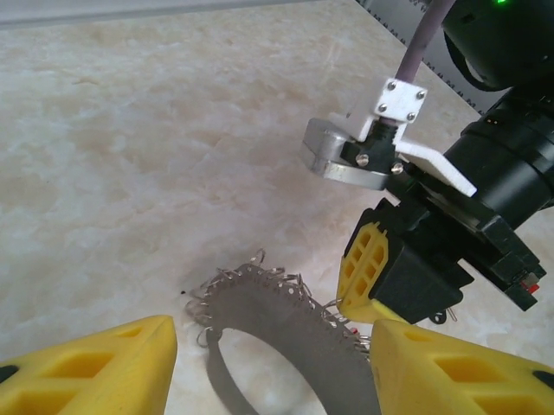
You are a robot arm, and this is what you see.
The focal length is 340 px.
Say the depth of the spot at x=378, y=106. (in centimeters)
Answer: About 14.2 cm
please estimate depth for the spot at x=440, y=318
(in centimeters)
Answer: About 36.8 cm
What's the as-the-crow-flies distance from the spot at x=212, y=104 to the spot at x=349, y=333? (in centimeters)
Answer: About 33.9 cm
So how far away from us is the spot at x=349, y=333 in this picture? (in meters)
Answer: About 0.232 m
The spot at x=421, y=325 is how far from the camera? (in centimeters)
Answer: About 36.0 cm
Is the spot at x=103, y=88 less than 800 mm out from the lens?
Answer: Yep
